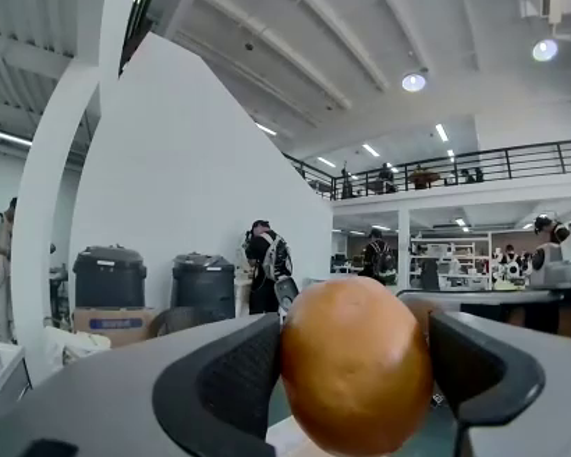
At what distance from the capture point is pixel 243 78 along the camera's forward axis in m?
5.63

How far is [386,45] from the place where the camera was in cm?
368.8

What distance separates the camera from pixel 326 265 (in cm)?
399.0

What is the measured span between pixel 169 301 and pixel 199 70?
9.021ft

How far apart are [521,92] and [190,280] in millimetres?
7601

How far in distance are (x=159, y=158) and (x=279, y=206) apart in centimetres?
175.5

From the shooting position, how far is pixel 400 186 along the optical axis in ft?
18.04

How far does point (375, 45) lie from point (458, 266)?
587.2 cm

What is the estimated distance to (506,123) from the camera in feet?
9.86

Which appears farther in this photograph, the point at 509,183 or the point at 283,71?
the point at 283,71

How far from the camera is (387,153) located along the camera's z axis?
24.897 feet

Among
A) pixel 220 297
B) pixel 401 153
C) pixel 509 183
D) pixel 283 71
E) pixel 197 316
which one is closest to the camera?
pixel 197 316

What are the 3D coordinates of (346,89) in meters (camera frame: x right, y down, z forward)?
(1.661, -4.342, 5.588)

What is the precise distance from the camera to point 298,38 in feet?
13.47

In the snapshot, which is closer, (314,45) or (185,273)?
(185,273)

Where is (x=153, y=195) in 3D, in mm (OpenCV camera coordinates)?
(-1398, -320, 2174)

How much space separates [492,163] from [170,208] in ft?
20.62

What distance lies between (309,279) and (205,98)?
3106 mm

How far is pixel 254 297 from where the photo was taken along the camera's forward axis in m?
2.37

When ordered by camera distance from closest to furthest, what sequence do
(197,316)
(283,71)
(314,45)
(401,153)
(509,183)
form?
(197,316)
(509,183)
(314,45)
(283,71)
(401,153)

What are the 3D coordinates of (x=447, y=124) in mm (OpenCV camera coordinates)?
(4923, -3347, 4835)

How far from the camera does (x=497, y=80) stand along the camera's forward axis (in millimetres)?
2835

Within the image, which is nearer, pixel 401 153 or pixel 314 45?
pixel 314 45
